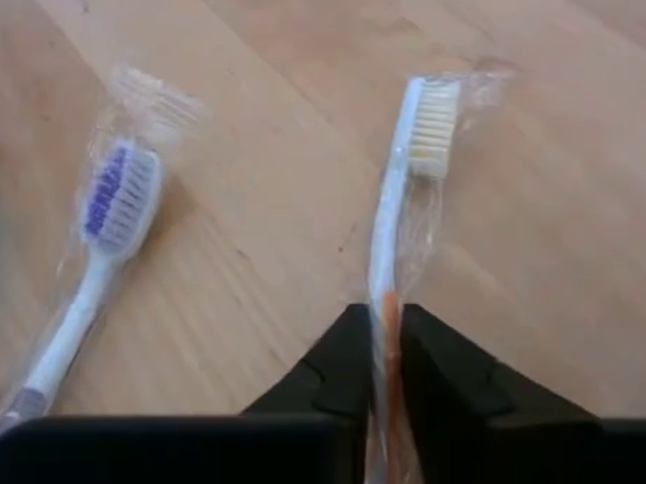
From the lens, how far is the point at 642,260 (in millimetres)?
107

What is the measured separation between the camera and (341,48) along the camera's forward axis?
142 millimetres

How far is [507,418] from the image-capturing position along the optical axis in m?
0.056

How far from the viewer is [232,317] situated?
4.39 inches

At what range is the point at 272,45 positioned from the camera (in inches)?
5.72

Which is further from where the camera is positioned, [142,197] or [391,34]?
[391,34]

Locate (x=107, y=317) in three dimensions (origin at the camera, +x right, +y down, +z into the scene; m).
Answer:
(-0.054, 0.019, 0.114)

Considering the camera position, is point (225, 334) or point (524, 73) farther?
point (524, 73)

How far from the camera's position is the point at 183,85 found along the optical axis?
0.466ft

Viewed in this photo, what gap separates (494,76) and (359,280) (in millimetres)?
75

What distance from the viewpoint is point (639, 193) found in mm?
114

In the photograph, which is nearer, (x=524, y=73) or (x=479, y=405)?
(x=479, y=405)

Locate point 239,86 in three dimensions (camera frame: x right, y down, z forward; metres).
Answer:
(-0.025, -0.048, 0.140)

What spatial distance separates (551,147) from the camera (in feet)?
0.401

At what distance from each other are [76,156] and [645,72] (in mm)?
169

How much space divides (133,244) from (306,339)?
52mm

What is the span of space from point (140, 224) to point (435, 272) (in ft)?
0.252
